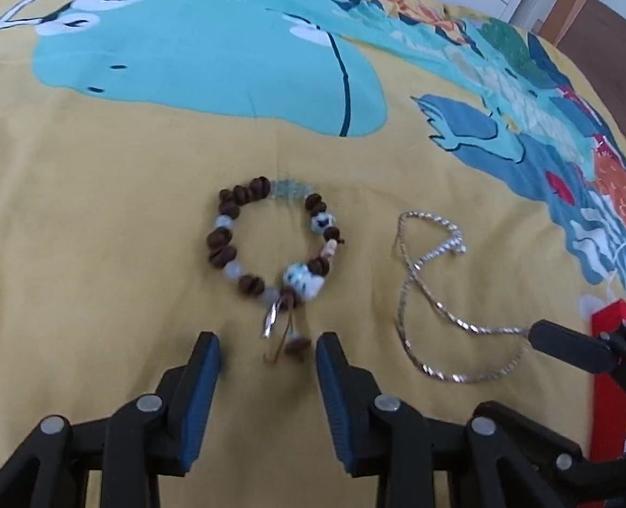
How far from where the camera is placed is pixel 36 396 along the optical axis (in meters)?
0.081

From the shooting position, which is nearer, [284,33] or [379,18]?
[284,33]

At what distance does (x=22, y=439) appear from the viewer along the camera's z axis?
0.070 m

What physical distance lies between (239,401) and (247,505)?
41mm

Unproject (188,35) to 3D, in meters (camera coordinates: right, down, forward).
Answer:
(-0.101, -0.191, 0.227)

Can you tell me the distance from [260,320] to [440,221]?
5.12 inches

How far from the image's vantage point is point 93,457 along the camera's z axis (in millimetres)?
57

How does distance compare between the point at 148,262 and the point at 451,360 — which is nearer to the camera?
the point at 148,262

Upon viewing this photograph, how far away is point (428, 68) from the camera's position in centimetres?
34.6

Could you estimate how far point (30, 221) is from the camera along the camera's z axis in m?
0.110

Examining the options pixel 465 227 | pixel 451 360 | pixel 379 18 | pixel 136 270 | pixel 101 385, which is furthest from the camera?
pixel 379 18

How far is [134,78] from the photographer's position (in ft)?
0.578

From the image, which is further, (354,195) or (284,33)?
(284,33)

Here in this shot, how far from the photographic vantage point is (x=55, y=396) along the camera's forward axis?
0.278ft

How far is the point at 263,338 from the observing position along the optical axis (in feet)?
0.409

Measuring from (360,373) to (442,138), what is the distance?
0.229 meters

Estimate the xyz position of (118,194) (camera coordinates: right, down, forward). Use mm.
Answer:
(-89, -28, 132)

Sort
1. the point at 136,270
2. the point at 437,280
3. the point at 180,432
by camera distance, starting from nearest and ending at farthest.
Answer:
the point at 180,432 < the point at 136,270 < the point at 437,280

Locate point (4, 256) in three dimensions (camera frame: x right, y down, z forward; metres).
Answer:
(-0.134, 0.001, 0.098)

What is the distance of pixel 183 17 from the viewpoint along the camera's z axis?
0.806 ft

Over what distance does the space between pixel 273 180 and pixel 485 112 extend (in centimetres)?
31.7

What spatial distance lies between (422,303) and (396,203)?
6.1 cm

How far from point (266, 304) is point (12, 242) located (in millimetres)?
121
